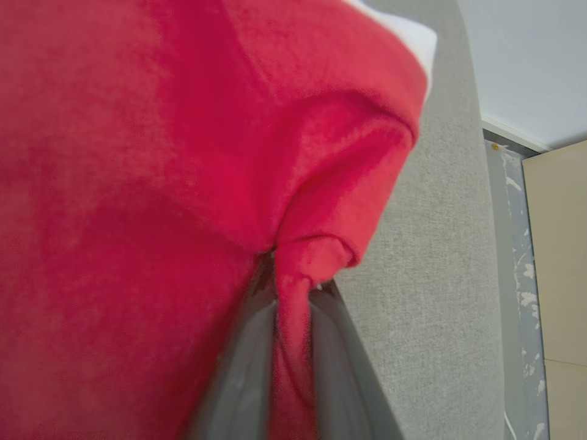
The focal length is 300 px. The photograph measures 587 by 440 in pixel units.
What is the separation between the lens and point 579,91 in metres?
0.560

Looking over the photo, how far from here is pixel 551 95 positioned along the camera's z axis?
577 mm

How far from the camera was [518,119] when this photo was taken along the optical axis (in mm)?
652

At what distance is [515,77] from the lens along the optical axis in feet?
1.800

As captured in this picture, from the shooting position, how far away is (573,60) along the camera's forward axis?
1.625 feet

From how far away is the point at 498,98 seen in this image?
0.600 meters

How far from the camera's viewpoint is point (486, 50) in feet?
1.639

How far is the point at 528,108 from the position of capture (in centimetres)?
61.9

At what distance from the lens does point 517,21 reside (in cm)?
44.5
